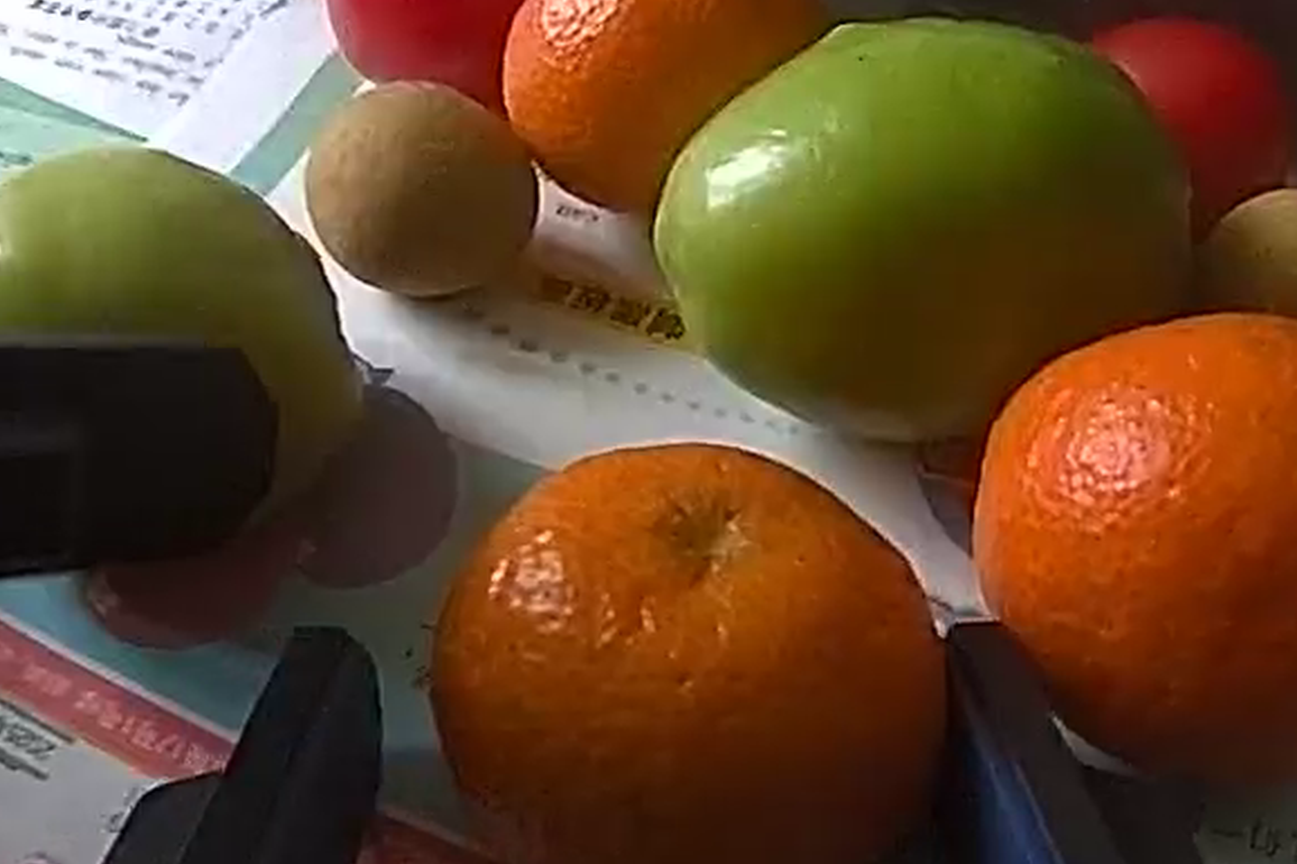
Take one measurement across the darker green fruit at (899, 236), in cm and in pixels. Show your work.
True size: about 5.0 cm
Edges: (709, 357), (1133, 88)
Size in the image = sqrt((1133 - 709)^2 + (357 - 88)^2) = 502 px
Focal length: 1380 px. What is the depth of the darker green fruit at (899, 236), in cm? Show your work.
Depth = focal length * true size / size in the image = 1380 * 5.0 / 502 = 13.7 cm
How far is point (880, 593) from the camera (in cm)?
10.4
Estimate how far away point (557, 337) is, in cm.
16.1
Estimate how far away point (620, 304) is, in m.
0.165
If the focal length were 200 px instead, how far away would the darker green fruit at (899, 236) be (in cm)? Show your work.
Depth = focal length * true size / size in the image = 200 * 5.0 / 502 = 2.0 cm
